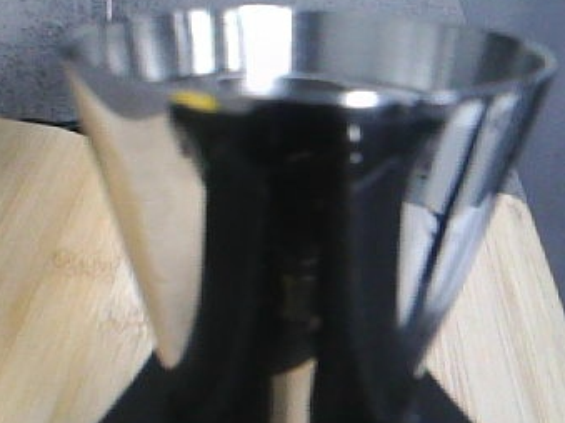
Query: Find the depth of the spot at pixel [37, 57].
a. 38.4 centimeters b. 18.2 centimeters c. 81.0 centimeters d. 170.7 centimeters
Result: a
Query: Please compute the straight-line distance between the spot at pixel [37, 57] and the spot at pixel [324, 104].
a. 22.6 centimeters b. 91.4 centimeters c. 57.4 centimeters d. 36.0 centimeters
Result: d
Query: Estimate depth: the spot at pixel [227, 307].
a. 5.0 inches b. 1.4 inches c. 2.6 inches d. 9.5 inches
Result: c
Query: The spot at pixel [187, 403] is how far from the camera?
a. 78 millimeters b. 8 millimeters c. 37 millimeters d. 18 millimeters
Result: a
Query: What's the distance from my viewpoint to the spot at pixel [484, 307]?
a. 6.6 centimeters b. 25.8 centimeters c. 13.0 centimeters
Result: b
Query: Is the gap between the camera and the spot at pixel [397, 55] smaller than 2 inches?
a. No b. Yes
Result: a
